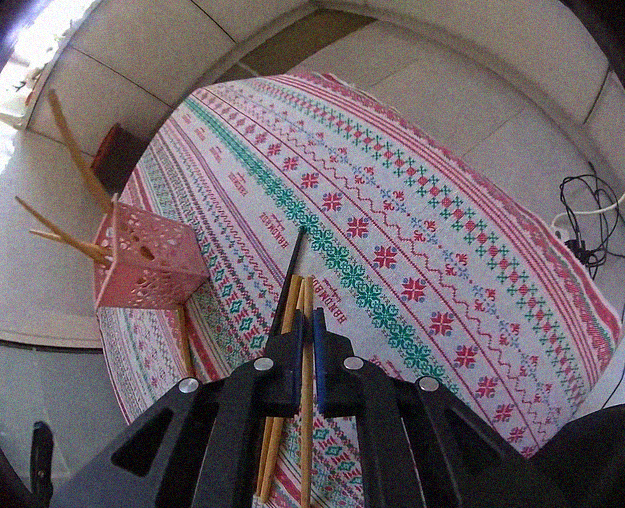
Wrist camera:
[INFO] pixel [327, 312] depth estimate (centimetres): 16.4
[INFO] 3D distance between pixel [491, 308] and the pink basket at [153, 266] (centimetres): 24.3
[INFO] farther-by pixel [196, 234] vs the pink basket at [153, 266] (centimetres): 7.9
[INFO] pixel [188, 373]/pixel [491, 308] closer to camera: pixel [491, 308]
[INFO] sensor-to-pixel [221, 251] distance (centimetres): 21.9
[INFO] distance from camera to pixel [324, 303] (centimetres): 16.7
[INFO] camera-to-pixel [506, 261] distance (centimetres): 11.5
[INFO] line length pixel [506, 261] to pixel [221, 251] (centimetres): 23.3
